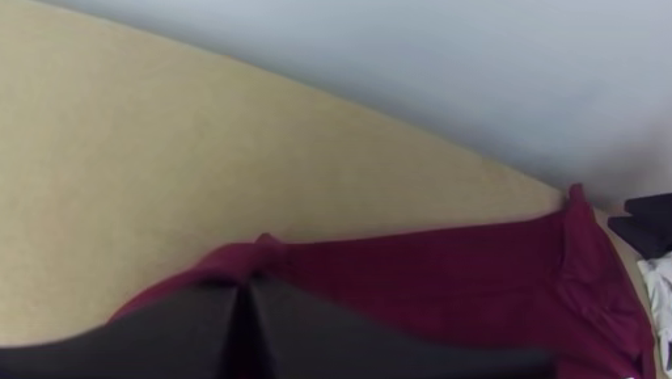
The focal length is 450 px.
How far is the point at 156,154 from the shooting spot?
209mm

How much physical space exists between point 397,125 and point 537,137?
35.8 cm

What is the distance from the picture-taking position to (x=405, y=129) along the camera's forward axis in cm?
36.3

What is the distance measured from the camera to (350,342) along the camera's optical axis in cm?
5.7

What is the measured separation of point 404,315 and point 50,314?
7.23 inches

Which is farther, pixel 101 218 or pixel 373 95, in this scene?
pixel 373 95

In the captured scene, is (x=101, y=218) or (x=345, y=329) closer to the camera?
(x=345, y=329)

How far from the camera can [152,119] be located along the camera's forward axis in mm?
219

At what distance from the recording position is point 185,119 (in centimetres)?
23.3

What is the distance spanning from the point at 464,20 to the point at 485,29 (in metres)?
0.030

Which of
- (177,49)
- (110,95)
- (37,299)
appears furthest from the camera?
(177,49)

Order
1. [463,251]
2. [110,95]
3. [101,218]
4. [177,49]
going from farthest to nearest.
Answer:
[463,251] → [177,49] → [110,95] → [101,218]

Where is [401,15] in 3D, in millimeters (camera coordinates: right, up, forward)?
(69, 168, 418)

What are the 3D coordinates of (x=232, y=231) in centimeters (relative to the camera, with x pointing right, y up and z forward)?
(-4.9, -2.0, 21.1)

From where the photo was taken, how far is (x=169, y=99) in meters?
0.234

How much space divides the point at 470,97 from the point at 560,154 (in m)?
0.246

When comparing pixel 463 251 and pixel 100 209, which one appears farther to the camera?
pixel 463 251

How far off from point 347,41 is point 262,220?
268 mm

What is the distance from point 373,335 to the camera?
62mm

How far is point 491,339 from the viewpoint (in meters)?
0.284

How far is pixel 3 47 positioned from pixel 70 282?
0.453ft

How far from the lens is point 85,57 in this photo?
0.705 ft

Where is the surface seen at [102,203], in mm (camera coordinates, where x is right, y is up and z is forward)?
(-100, -7, 178)
